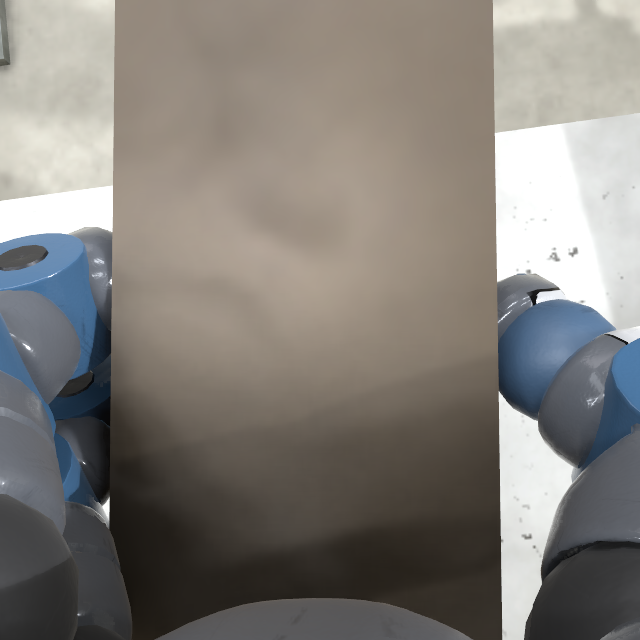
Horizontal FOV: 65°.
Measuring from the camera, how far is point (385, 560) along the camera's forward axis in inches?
3.48

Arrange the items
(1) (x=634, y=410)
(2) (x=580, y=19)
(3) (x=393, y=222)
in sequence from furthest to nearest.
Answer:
(2) (x=580, y=19) > (3) (x=393, y=222) > (1) (x=634, y=410)

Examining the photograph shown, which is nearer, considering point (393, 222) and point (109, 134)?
point (393, 222)

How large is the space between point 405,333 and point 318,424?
2.2cm

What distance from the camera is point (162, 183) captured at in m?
0.093

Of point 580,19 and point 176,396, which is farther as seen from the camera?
point 580,19

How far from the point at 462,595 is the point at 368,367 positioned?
0.043 metres

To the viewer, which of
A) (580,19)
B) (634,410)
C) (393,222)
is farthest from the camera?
(580,19)

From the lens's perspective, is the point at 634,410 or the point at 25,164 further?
the point at 25,164

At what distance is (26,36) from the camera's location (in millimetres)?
1163

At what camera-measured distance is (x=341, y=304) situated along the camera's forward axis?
0.090 metres

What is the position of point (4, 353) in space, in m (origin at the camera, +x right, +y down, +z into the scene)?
(-0.045, 0.005, 0.072)

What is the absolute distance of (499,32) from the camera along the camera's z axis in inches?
44.07

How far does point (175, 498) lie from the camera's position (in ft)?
0.299

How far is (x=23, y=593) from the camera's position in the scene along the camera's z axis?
0.046 meters

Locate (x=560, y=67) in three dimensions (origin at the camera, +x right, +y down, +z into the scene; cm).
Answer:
(53.0, -55.7, 111.0)

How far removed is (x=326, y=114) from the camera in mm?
92

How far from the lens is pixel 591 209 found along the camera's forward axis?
33.0 centimetres

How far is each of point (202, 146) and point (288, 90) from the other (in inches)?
0.74

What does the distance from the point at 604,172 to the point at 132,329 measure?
0.340m

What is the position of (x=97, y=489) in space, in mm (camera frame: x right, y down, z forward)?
(-43, 33, 98)

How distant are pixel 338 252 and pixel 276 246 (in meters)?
0.011

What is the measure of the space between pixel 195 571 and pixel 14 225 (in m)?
0.334
